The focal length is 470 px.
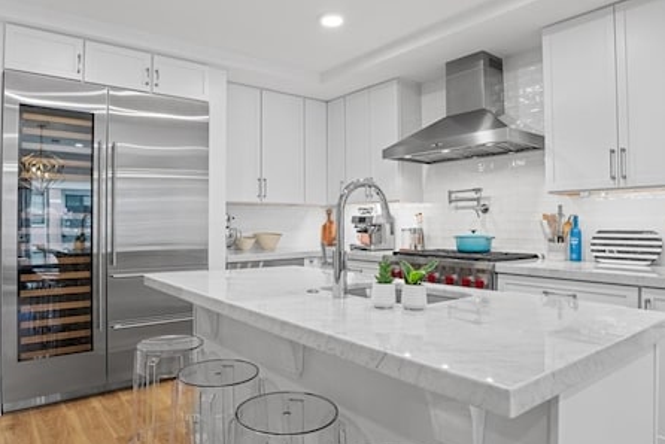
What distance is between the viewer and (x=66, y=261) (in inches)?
122

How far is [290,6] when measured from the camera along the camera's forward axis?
3088mm

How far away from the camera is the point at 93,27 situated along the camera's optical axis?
10.5 feet

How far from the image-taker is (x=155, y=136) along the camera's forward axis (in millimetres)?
3474

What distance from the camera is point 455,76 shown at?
3.85m

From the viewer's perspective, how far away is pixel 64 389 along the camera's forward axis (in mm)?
3080

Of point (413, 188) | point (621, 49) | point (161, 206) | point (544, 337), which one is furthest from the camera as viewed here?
point (413, 188)

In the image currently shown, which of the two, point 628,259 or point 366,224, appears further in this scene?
point 366,224

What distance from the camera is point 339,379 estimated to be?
1.61 meters

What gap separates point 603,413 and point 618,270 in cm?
185

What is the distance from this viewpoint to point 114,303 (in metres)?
3.26

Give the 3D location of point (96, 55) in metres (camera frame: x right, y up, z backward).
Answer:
(-1.68, 1.18, -3.26)

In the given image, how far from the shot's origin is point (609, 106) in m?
2.94

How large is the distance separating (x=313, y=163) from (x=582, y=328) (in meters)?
3.87

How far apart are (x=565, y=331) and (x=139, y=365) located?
1.84 m

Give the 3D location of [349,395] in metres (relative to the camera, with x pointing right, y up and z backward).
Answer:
(0.05, -0.57, -1.57)

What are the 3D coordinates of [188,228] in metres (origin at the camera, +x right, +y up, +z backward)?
(-1.12, -0.05, -3.61)

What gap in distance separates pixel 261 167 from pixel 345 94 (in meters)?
1.16

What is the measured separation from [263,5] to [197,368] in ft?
7.59

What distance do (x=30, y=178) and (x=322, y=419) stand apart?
2.58m

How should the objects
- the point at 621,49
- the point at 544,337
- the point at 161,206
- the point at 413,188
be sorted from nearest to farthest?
the point at 544,337, the point at 621,49, the point at 161,206, the point at 413,188

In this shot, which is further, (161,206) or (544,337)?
(161,206)
